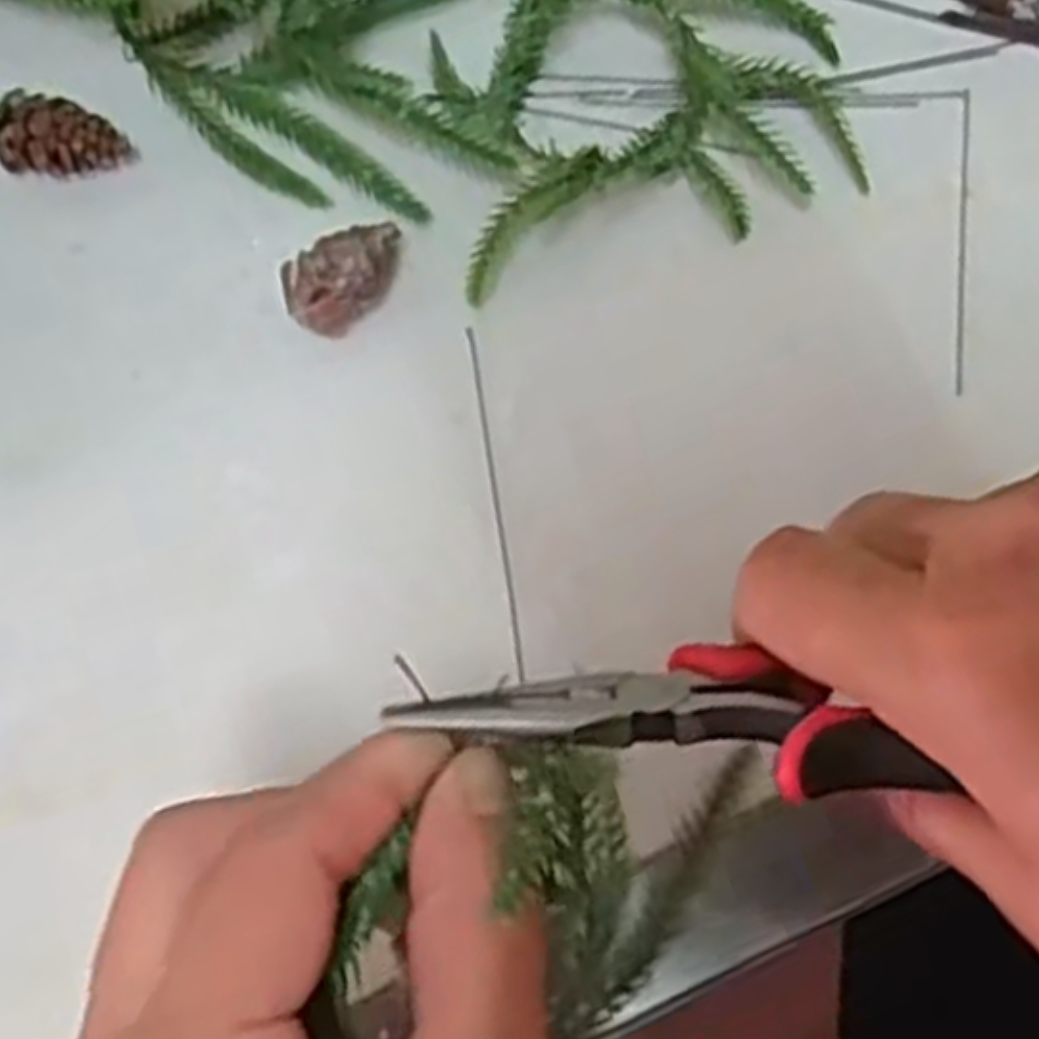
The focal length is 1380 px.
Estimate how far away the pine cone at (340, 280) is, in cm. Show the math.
Opposite edges: (279, 274), (396, 274)
True span ~ 3.1 cm
Span in the image = 396 - 279 = 117 px
Distance from the camera = focal length * true span / span in the image = 1380 * 3.1 / 117 = 36.6 cm
